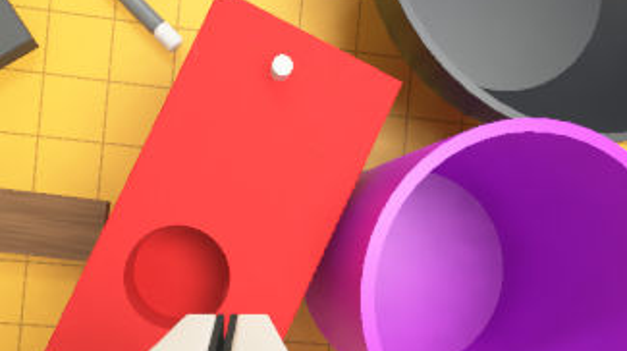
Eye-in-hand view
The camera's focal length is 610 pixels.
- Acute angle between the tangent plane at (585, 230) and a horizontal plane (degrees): 90
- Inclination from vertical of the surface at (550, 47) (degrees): 90
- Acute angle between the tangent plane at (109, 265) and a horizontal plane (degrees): 0
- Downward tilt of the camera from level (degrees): 79
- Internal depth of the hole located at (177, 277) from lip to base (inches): 0.9
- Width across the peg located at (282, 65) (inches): 0.2
